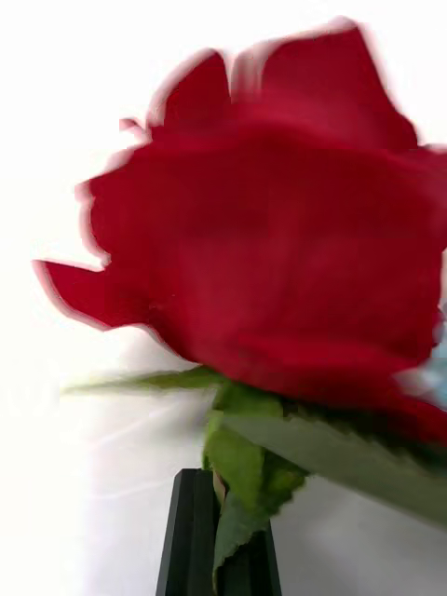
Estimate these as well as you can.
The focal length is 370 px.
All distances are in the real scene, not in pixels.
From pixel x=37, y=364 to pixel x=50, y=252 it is 1.5 in.
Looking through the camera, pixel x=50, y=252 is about 4.8 in away.
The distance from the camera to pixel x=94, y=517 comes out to 4.2 in.
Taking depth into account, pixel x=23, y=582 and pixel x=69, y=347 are 2.6 in apart.
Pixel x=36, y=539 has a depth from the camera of 4.1 in.
